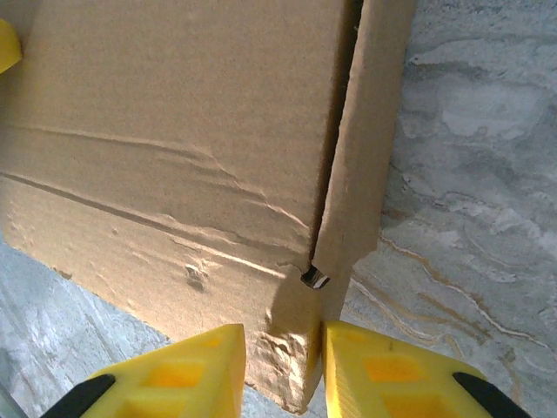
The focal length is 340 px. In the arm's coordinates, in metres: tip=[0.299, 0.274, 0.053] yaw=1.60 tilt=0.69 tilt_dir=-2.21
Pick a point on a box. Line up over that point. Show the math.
Box: at (175, 131)
Spot straight below the gripper: (283, 338)
Error right in the picture ≈ -0.033 m
Error up in the picture ≈ 0.060 m
Picture right, in the arm's axes = (cos(yaw), sin(yaw)) = (cos(1.60), sin(1.60)) = (-0.029, 1.000)
Picture up, in the arm's axes = (-sin(yaw), cos(yaw)) = (-1.000, -0.029)
Move = error right × picture right + error up × picture up = -0.033 × (-0.029, 1.000) + 0.060 × (-1.000, -0.029) = (-0.059, -0.035) m
New position = tip + move = (0.299, 0.274) + (-0.059, -0.035) = (0.240, 0.239) m
Distance to move = √((-0.059)² + (-0.035)²) = 0.069 m
Lined up before the move (within 0.02 m)? 0.069 ≥ 0.02, so no
